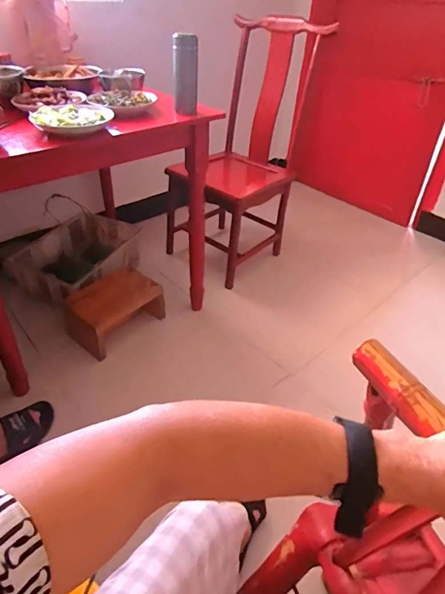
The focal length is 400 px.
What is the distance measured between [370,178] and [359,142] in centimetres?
21.4

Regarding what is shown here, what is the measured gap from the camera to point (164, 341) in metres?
1.457

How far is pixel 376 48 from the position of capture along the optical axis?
5.934 feet

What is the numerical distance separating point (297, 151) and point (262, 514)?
1988 mm

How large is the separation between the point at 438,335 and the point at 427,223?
86.9 centimetres

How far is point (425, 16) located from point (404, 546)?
6.426 ft

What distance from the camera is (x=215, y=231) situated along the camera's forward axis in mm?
2030

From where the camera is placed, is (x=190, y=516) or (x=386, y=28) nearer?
(x=190, y=516)

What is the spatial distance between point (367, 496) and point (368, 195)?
224.7 cm

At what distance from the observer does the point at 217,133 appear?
5.960 feet

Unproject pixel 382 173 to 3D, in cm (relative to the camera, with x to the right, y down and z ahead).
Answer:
(88.4, -69.6, 220.8)

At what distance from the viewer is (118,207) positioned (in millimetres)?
1924

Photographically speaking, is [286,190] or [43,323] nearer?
[43,323]

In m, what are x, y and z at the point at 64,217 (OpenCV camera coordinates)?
(-0.657, -0.335, 1.608)

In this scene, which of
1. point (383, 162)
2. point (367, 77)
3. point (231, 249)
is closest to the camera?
point (231, 249)

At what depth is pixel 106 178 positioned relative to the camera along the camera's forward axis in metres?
1.505

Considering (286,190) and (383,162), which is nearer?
(286,190)

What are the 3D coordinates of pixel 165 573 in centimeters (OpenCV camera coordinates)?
(-7.0, 32.8, 52.1)

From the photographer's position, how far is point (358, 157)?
223.3 cm

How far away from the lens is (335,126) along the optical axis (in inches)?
85.98

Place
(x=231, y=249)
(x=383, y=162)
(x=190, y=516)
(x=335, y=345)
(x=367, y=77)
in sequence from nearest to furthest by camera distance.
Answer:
(x=190, y=516), (x=335, y=345), (x=231, y=249), (x=367, y=77), (x=383, y=162)

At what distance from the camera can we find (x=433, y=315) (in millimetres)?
1702

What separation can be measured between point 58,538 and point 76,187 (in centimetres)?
141.8
